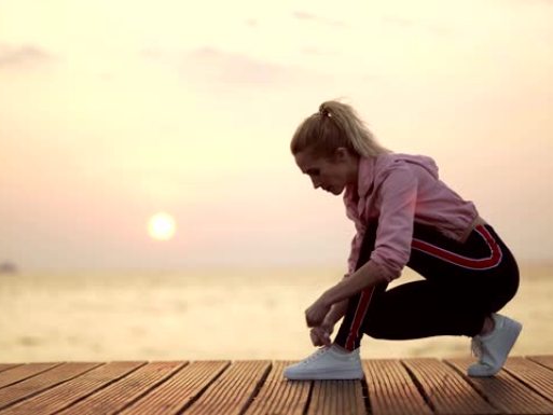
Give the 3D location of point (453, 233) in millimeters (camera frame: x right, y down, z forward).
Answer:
(715, 105, 3704)

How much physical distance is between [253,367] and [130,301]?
4298cm

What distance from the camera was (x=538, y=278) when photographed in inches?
2920

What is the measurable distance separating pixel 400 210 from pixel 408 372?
902 mm

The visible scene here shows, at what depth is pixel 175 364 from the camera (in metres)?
4.61

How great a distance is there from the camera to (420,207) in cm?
366

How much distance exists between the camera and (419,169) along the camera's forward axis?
12.0 feet

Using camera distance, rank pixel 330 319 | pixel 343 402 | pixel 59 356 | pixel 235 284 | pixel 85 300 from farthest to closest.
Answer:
pixel 235 284, pixel 85 300, pixel 59 356, pixel 330 319, pixel 343 402

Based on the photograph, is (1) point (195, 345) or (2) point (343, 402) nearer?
(2) point (343, 402)

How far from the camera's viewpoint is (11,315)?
34.5 meters

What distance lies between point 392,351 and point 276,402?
13.5 m

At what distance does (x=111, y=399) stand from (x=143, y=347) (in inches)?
639

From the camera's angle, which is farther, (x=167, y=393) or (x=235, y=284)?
(x=235, y=284)

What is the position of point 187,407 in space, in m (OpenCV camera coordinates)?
(-0.32, 0.71, 3.25)

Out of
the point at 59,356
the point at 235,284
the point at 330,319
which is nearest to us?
the point at 330,319

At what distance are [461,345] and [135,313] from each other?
62.8 feet

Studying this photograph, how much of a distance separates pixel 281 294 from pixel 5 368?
144 ft

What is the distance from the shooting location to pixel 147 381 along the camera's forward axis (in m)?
4.00

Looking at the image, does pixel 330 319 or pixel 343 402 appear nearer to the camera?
pixel 343 402

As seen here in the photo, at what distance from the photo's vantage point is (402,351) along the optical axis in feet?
54.0

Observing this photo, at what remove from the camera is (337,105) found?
3.71m

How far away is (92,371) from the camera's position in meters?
4.45

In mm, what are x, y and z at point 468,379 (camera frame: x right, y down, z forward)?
(789, 709, 3763)
